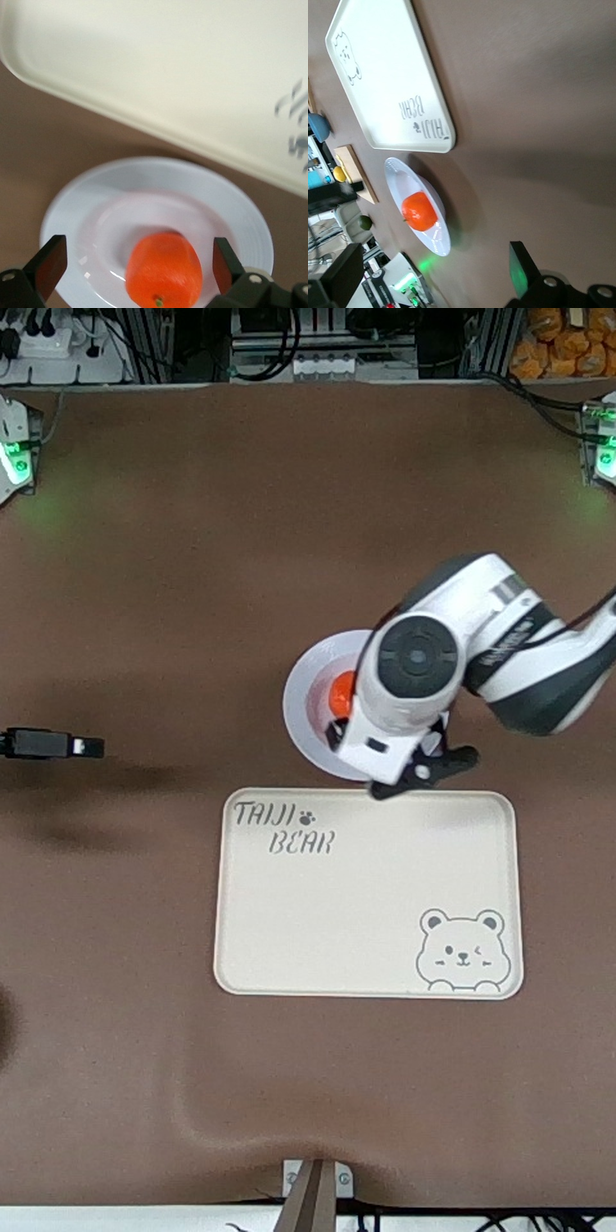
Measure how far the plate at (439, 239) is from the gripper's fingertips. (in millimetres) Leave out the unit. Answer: 337
